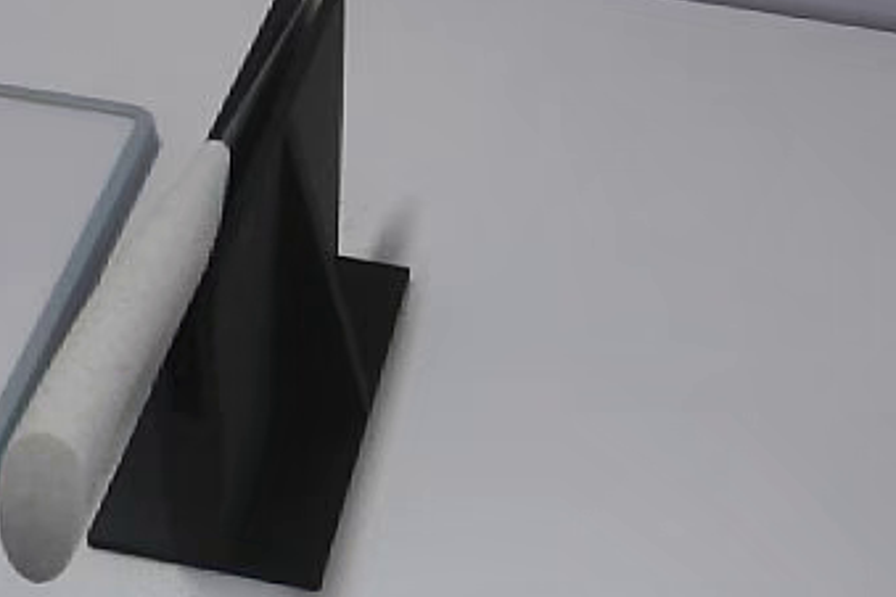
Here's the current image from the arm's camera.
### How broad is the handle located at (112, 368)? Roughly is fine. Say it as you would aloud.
Two centimetres

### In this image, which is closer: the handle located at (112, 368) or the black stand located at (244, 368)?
The handle

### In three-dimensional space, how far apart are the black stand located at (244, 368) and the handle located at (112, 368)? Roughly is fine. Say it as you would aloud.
Eleven centimetres

